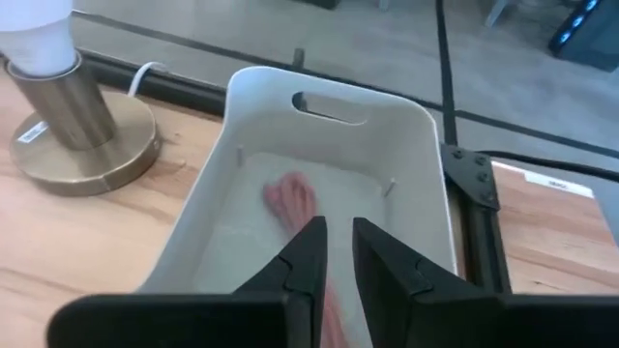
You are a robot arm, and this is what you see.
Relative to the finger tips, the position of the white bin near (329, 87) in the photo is higher.
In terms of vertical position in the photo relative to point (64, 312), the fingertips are further up.
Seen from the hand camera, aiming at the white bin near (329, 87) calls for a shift up.
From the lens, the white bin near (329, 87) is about 21.9 cm away.
